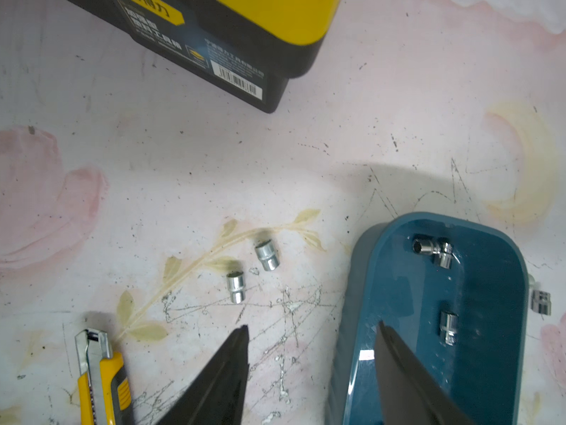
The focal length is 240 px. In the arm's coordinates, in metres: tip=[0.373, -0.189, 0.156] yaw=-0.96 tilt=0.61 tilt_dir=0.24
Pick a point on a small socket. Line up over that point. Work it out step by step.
Small socket: pixel (266, 253)
Where the gripper would land: (278, 276)
Error right in the picture ≈ -0.011 m
Error up in the picture ≈ 0.024 m
Picture right, in the arm's axes = (cos(yaw), sin(yaw)) = (cos(-0.96), sin(-0.96)) = (0.574, -0.819)
Picture up, in the arm's axes = (-sin(yaw), cos(yaw)) = (0.819, 0.574)
Move = error right × picture right + error up × picture up = -0.011 × (0.574, -0.819) + 0.024 × (0.819, 0.574) = (0.013, 0.023) m
Goal = tip + move = (0.373, -0.189) + (0.013, 0.023) = (0.386, -0.166) m
Length of the move = √(0.013² + 0.023²) = 0.026 m
Lined up to begin with (within 0.02 m)? 0.026 ≥ 0.02, so no
